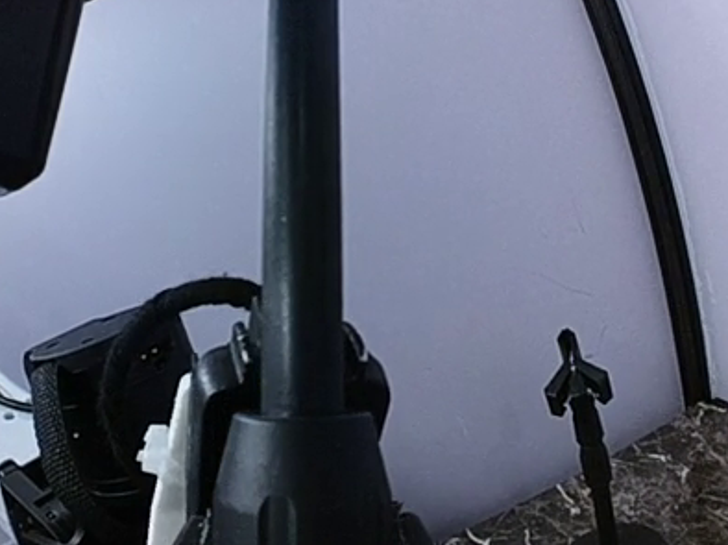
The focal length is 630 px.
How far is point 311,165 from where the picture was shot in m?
0.086

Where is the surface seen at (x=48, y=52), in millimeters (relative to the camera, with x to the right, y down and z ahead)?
(-41, -28, 72)

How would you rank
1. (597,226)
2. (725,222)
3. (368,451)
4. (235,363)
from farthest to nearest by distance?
(597,226) → (725,222) → (235,363) → (368,451)

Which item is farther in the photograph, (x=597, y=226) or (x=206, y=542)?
(x=597, y=226)

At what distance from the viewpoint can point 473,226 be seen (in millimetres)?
695

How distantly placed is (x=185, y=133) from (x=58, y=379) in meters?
0.469

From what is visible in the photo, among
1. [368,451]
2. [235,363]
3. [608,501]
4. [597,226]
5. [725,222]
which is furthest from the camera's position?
[597,226]

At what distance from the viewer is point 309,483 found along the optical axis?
3.00 inches

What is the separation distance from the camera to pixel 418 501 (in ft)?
2.370

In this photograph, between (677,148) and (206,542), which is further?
(677,148)

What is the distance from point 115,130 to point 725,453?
2.451ft

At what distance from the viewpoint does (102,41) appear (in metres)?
0.577

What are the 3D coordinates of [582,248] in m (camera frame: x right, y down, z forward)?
(0.263, -0.026, 0.730)

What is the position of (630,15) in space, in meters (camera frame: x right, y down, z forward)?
(0.323, -0.295, 0.664)

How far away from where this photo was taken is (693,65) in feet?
1.974

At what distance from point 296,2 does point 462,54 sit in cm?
62.4

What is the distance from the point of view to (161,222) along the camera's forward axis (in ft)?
2.026

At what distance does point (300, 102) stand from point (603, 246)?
2.351 feet

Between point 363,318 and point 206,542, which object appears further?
point 363,318

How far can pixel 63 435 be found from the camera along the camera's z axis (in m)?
0.186

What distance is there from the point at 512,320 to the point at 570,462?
0.216 metres

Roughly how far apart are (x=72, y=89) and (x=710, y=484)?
30.83 inches

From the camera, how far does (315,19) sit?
8.9cm
